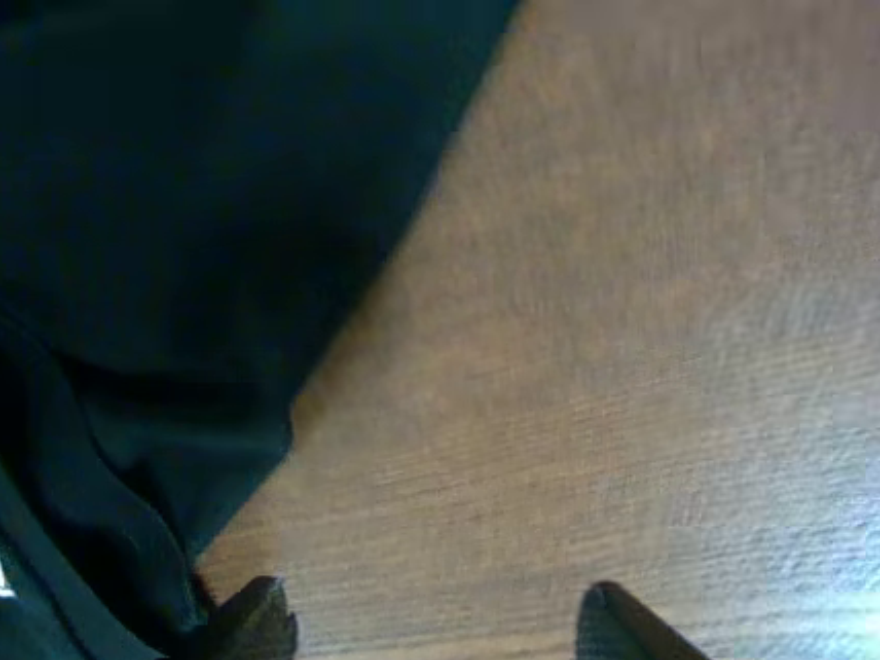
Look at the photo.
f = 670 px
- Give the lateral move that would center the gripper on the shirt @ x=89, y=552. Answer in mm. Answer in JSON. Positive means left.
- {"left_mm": 97}
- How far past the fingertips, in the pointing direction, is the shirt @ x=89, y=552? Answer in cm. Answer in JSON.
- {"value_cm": 7.6}
